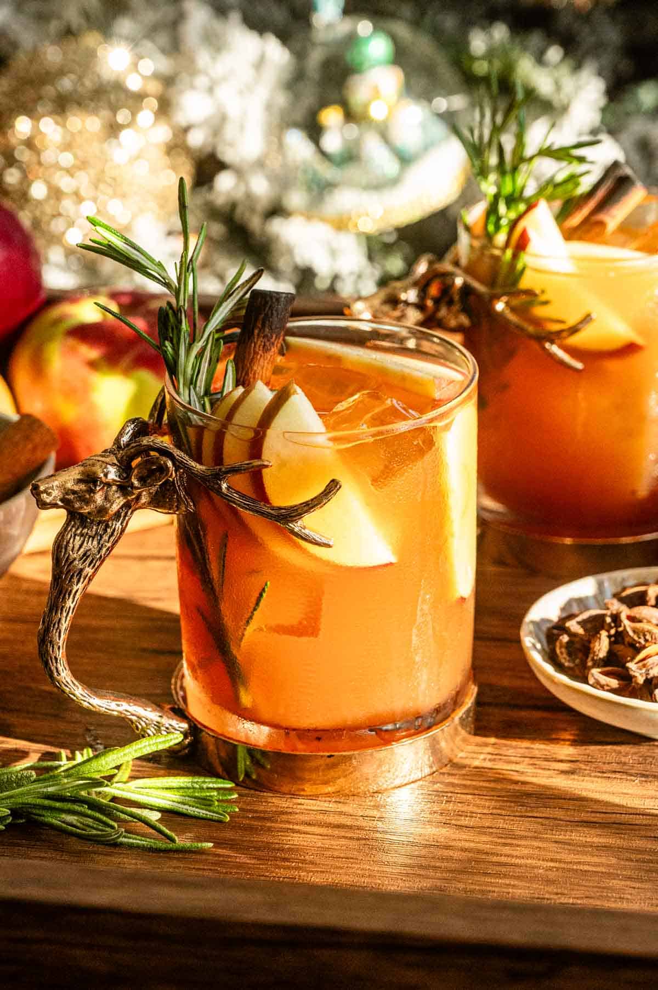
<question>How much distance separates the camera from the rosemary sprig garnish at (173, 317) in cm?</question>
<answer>44.7 cm.</answer>
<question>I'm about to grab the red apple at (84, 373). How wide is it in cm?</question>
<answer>6.0 cm.</answer>
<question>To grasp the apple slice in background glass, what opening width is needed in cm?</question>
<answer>3.4 cm.</answer>
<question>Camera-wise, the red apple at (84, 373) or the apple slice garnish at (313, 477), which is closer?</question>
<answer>The apple slice garnish.</answer>
